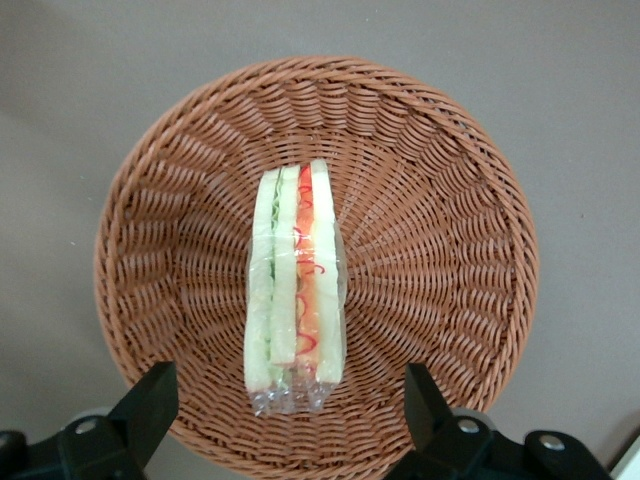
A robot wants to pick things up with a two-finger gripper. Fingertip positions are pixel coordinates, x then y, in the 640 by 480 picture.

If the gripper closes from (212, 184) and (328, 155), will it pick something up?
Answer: No

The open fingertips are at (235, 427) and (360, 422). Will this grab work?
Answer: No

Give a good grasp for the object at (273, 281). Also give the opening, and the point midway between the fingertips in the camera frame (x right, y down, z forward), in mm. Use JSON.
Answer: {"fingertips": [[236, 309], [355, 304]], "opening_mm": 66, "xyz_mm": [-15, 34, 212]}

